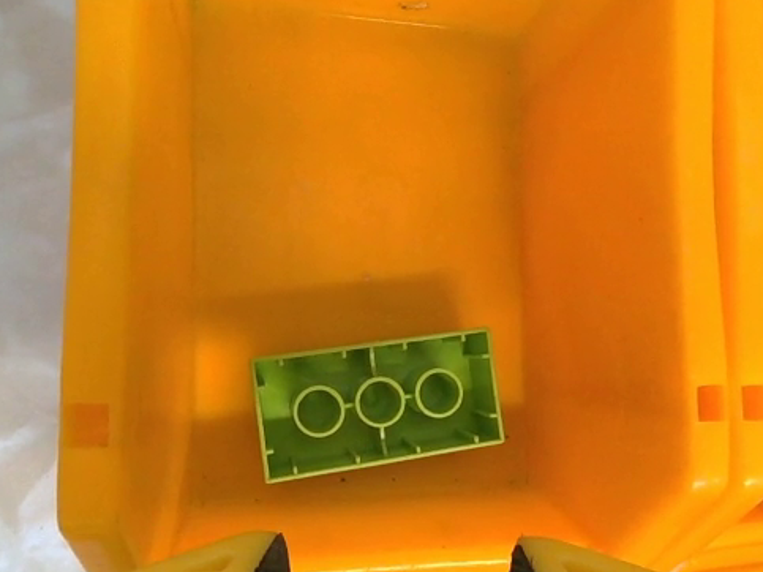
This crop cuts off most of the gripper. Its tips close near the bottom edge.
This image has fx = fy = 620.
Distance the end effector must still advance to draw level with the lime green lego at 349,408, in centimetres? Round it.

Roughly 7 centimetres

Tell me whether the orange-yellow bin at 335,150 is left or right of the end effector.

Left

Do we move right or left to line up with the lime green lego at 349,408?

Left

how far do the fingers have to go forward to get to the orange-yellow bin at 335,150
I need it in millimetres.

Roughly 121 millimetres

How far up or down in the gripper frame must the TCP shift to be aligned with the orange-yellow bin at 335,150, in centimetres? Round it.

4 centimetres up

